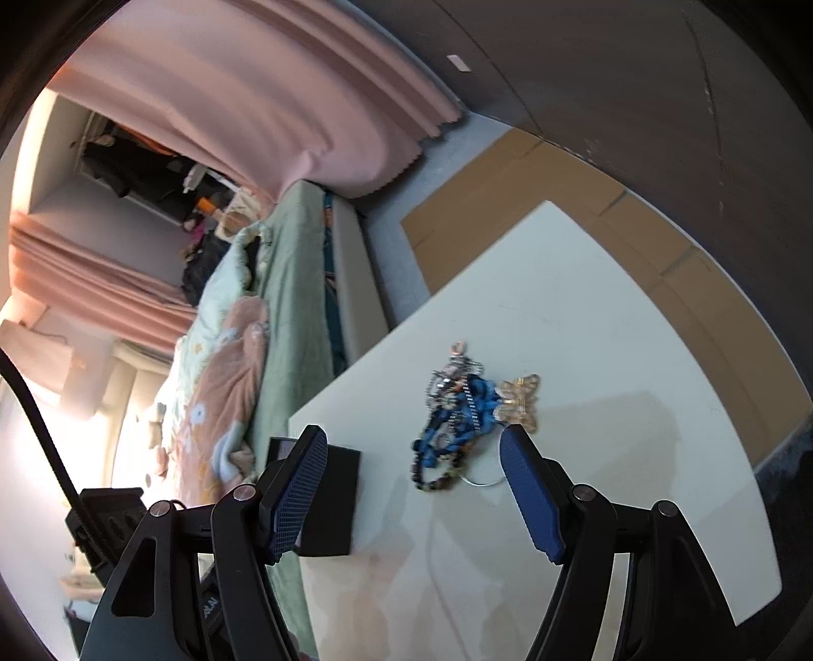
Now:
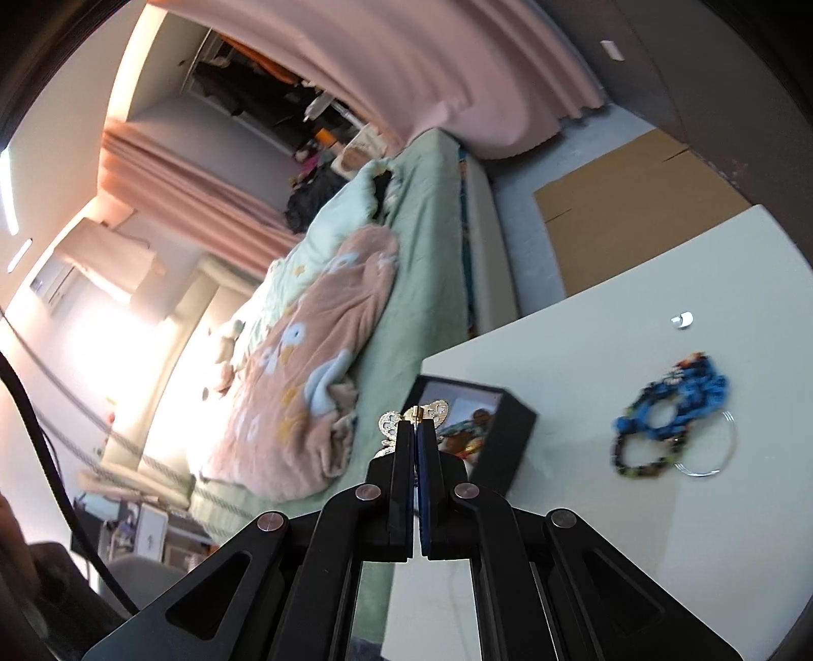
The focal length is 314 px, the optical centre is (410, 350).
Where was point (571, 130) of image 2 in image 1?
[432, 150]
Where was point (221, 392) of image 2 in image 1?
[162, 475]
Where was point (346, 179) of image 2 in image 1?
[229, 245]
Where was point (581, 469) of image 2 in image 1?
[394, 490]
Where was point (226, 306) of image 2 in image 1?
[148, 390]
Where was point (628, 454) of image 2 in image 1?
[424, 472]
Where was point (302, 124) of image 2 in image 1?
[184, 195]
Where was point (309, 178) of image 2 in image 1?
[198, 248]
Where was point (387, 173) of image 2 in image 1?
[257, 239]
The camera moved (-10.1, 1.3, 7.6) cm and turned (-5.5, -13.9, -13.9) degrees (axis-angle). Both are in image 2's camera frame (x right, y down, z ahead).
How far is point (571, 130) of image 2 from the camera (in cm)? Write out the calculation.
Match in image 1: (432, 150)
Lens distortion: too large to triangulate
Estimated depth ≈ 110.0 cm
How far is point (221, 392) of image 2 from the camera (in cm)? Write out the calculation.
Match in image 1: (162, 475)
Lens distortion: too large to triangulate
Estimated depth ≈ 139.8 cm
